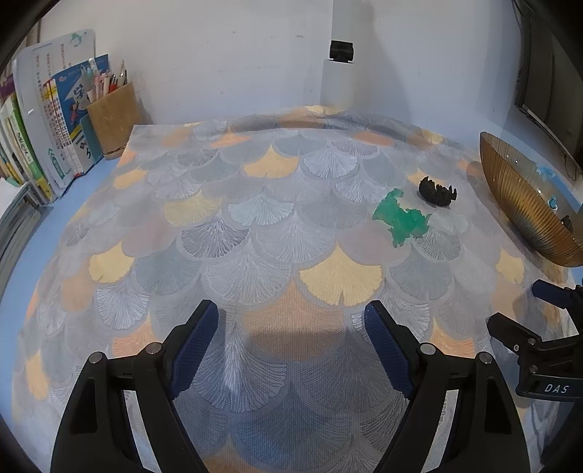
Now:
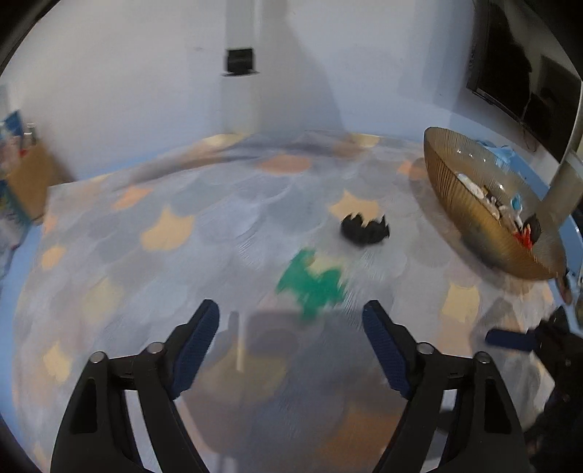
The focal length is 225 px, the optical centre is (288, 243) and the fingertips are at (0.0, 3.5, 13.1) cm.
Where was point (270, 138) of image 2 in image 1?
[361, 116]
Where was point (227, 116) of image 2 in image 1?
[326, 93]
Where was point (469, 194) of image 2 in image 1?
[522, 181]
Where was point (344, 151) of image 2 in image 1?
[416, 142]
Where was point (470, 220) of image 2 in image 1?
[520, 205]
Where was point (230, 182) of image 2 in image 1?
[329, 140]
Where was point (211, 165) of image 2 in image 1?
[307, 128]
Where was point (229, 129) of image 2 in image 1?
[327, 103]
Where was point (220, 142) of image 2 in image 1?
[320, 110]
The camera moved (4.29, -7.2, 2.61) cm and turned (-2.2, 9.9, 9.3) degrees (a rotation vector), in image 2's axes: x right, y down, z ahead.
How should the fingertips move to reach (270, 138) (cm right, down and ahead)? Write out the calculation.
Same point in image 1: (361, 116)
Lens distortion: too large to triangulate
Estimated depth ≈ 23.6 cm
Right of the camera ≈ -2.0 cm
Down from the camera ≈ -11.9 cm
Offset = (right, down, depth) - fingertips = (-2.0, -11.9, 23.6) - (0.0, 3.5, 13.1) = (-2.0, -15.4, 10.5) cm
Between the fingers? no
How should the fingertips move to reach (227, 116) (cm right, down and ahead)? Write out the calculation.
Same point in image 1: (326, 93)
Lens distortion: too large to triangulate
Estimated depth ≈ 22.0 cm
Right of the camera ≈ -6.9 cm
Down from the camera ≈ -14.4 cm
Offset = (right, down, depth) - fingertips = (-6.9, -14.4, 22.0) - (0.0, 3.5, 13.1) = (-6.9, -17.9, 8.9) cm
Between the fingers? no
